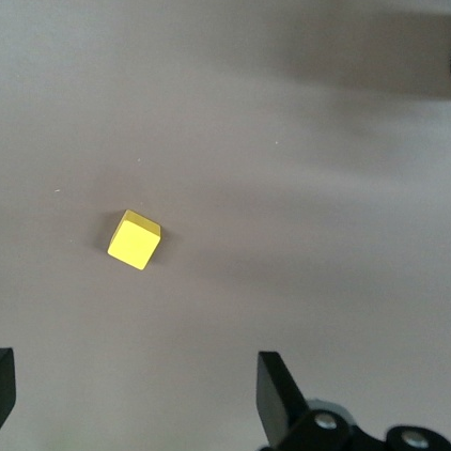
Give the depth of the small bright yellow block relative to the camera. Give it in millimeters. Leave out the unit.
500
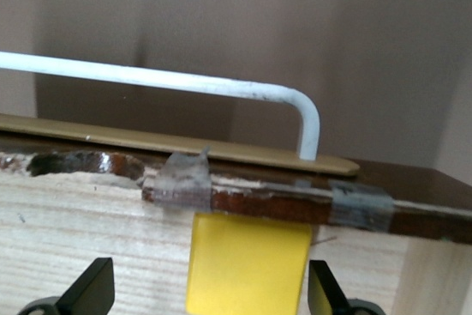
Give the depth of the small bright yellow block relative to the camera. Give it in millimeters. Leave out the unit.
145
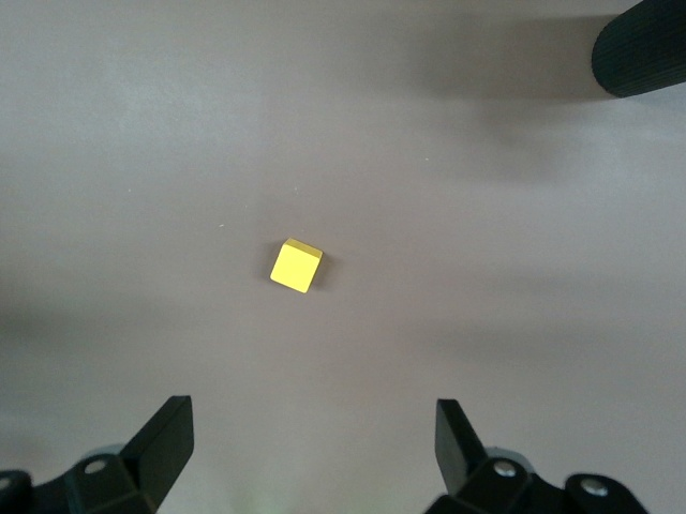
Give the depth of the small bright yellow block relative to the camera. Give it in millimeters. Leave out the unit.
515
